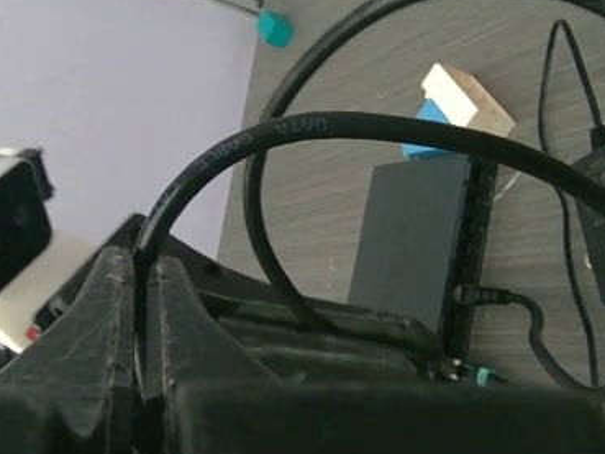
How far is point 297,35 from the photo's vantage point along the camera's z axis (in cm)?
78.5

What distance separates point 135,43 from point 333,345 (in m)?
0.747

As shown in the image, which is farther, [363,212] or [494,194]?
[363,212]

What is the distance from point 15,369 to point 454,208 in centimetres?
40.1

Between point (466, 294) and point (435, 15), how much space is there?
23.6 cm

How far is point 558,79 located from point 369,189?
14.9cm

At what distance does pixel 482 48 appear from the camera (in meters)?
0.515

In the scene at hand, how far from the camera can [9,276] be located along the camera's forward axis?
0.254 m

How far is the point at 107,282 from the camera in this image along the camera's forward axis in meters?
0.117

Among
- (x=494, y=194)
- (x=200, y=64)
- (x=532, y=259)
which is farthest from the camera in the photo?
(x=200, y=64)

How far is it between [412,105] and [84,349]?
504 mm

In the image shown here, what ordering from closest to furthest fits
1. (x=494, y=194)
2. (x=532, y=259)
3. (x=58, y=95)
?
(x=532, y=259) < (x=494, y=194) < (x=58, y=95)

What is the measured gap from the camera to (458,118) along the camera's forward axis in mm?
474

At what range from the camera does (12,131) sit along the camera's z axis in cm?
78.5

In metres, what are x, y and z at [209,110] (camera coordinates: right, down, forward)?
(-0.123, -0.153, 0.924)

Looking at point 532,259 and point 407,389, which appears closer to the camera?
point 407,389

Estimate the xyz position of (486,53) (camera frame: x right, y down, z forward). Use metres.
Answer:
(0.123, -0.120, 0.512)

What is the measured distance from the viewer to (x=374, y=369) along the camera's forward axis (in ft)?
0.706

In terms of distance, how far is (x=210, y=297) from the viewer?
244mm

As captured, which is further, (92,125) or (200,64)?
(200,64)

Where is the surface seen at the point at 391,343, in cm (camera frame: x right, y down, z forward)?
(2.4, 3.3, 21.7)

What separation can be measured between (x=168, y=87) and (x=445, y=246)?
1.776 ft

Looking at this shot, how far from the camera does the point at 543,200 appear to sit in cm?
44.0
